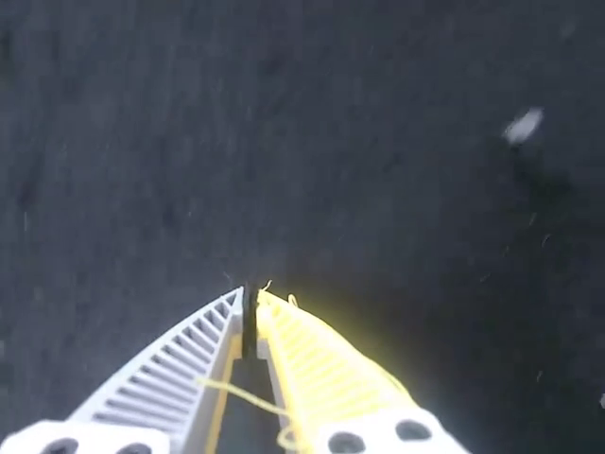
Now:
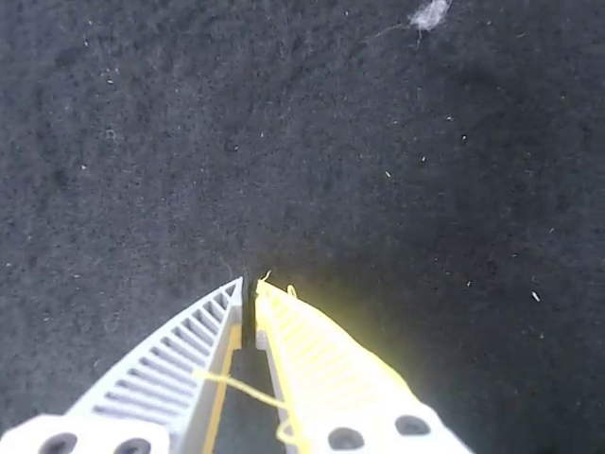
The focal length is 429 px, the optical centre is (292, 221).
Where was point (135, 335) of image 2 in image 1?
hidden
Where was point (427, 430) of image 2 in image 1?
on the gripper
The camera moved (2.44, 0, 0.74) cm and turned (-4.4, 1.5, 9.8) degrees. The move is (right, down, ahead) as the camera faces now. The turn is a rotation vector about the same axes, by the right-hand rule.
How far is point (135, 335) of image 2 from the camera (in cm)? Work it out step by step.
In image 1: hidden, so can't triangulate
Depth by eye ≈ 13.8 cm
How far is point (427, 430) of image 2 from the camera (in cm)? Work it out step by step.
In image 1: it moves with the camera, so can't triangulate
Depth by eye ≈ 7.4 cm
